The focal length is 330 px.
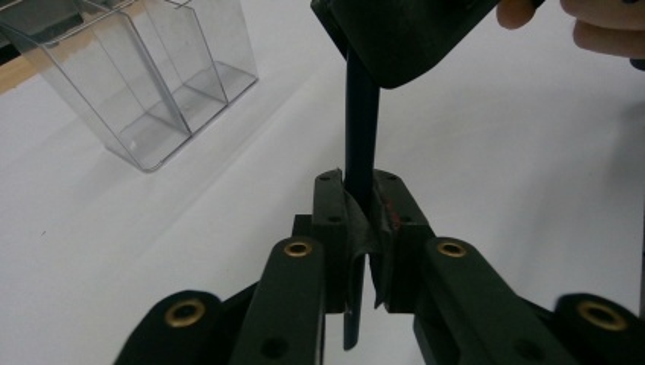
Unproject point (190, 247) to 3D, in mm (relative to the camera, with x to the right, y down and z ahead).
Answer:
(-79, 40, 200)

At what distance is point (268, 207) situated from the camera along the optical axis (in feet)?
0.702

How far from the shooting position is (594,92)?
10.33 inches

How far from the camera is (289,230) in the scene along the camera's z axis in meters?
0.203

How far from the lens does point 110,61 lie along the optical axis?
0.589 feet

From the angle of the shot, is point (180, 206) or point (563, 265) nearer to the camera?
point (563, 265)

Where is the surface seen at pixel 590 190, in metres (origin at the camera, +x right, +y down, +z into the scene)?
(0.172, 0.006, 0.208)

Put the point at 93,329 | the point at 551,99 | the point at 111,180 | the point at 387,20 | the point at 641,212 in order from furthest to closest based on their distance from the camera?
the point at 551,99 > the point at 111,180 > the point at 641,212 > the point at 93,329 > the point at 387,20

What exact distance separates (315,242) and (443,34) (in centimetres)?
5.2

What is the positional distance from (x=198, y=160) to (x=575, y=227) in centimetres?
24.9

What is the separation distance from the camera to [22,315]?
18.1cm

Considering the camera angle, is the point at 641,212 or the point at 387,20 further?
the point at 641,212

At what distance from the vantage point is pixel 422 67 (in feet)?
0.241

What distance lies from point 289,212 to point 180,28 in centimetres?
13.5

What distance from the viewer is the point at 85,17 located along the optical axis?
200 mm

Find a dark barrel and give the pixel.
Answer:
(361, 114)

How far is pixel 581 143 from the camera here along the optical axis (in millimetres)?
231

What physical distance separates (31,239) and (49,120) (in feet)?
0.403
